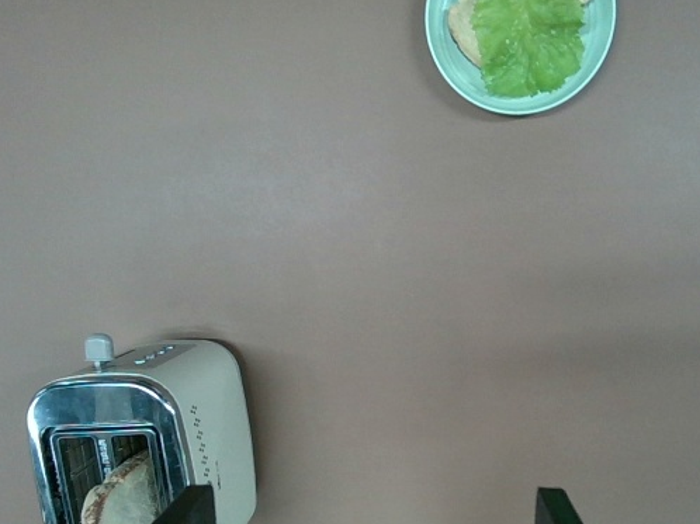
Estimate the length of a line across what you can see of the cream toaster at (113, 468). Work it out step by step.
Actual span: about 22.5 cm
Edges: (34, 468), (253, 468)
Apparent span = 253 - 34 = 219 px
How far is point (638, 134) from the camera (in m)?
0.604
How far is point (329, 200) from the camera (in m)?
0.632
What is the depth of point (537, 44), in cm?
56.8
